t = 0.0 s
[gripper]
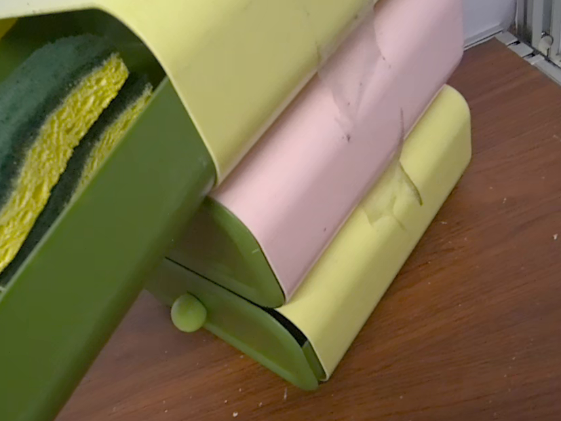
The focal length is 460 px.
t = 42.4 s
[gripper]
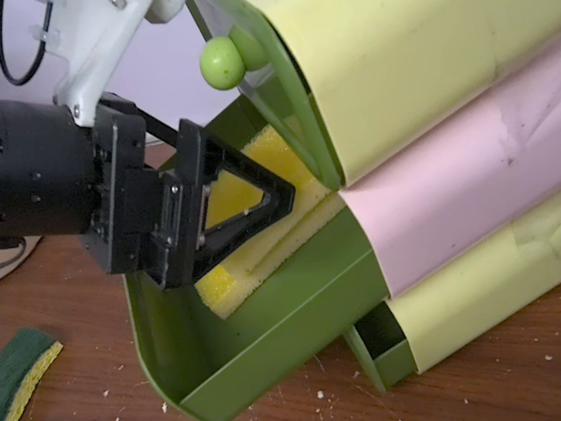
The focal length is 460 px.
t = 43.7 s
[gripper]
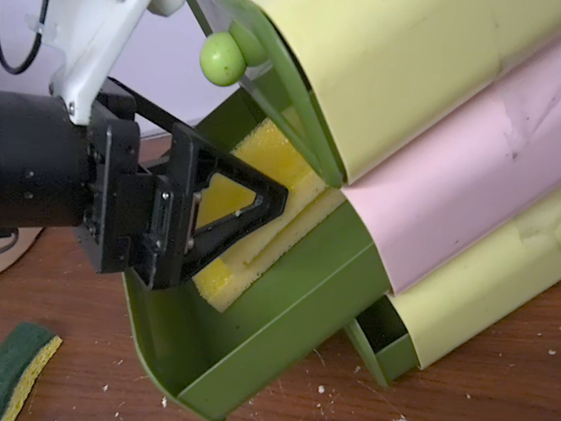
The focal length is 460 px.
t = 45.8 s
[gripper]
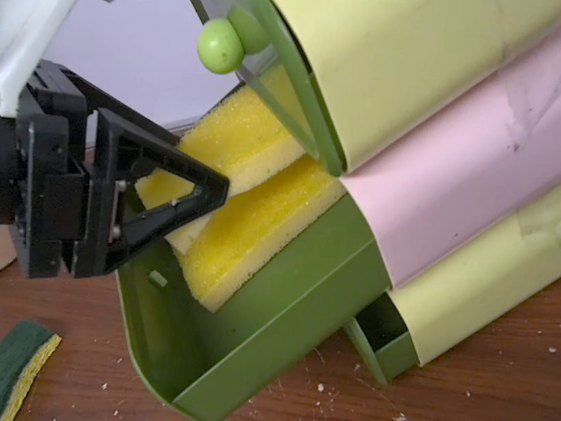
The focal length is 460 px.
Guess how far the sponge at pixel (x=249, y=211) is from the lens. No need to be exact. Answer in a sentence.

The sponge at pixel (x=249, y=211) appears at a camera distance of 29 centimetres.

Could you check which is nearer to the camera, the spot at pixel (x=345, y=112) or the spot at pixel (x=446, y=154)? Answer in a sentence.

For the spot at pixel (x=345, y=112) versus the spot at pixel (x=446, y=154), closer to the camera is the spot at pixel (x=345, y=112).

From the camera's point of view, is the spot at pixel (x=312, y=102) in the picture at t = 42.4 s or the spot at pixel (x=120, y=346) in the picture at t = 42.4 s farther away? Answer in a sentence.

Comparing the spot at pixel (x=312, y=102) in the picture at t = 42.4 s and the spot at pixel (x=120, y=346) in the picture at t = 42.4 s, the more distant object is the spot at pixel (x=120, y=346) in the picture at t = 42.4 s.

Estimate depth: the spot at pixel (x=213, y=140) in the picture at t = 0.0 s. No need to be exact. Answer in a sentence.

Relative to the camera, the spot at pixel (x=213, y=140) in the picture at t = 0.0 s sits at a depth of 18 centimetres.

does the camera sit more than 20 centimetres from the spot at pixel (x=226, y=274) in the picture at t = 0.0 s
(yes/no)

yes

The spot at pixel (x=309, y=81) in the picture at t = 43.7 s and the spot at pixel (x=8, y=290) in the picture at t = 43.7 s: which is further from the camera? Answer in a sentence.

Of the spot at pixel (x=309, y=81) in the picture at t = 43.7 s and the spot at pixel (x=8, y=290) in the picture at t = 43.7 s, the one sitting further away is the spot at pixel (x=8, y=290) in the picture at t = 43.7 s.

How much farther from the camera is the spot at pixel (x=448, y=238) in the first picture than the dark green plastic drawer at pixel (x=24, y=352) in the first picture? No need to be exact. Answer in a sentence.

The extra depth of the spot at pixel (x=448, y=238) in the first picture over the dark green plastic drawer at pixel (x=24, y=352) in the first picture is 22 centimetres.

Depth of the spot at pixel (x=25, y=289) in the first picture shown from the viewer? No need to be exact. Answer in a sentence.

The distance from the camera to the spot at pixel (x=25, y=289) in the first picture shown comes out to 14 centimetres.

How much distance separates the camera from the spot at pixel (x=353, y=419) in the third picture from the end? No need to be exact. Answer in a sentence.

The depth at the spot at pixel (x=353, y=419) in the third picture from the end is 30 centimetres.

